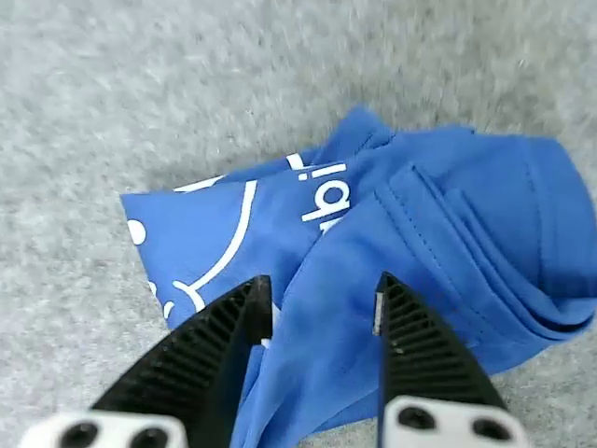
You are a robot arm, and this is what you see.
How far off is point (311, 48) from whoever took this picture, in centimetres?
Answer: From the viewpoint of this photo, point (311, 48) is 17.0 centimetres away.
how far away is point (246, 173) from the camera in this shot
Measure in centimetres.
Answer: The distance from the camera to point (246, 173) is 17.7 centimetres.
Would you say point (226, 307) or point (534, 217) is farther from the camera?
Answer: Of the two, point (226, 307) and point (534, 217), the farther is point (534, 217).
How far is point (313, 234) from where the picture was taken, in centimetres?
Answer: Relative to the camera, point (313, 234) sits at a depth of 17.2 centimetres.
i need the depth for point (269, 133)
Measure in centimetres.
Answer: From the look of it, point (269, 133) is 17.6 centimetres from the camera.
